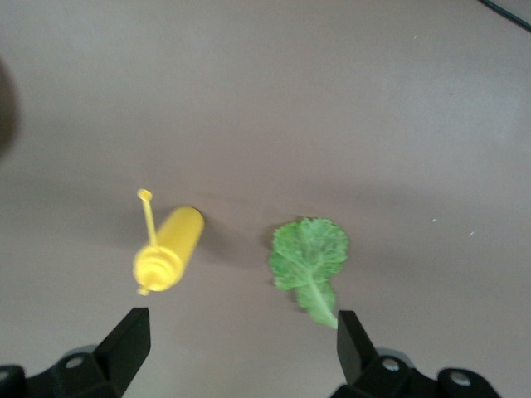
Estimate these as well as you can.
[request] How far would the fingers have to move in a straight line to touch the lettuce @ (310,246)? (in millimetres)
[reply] approximately 300 millimetres
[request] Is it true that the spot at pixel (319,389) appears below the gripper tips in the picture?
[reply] yes
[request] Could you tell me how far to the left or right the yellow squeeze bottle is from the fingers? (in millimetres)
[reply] left 92 millimetres
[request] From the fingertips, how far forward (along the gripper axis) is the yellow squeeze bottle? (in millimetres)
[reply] approximately 151 millimetres
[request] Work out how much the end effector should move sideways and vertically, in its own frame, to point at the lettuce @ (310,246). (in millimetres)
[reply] right 75 millimetres / down 39 millimetres
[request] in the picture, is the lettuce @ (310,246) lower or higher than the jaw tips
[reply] higher
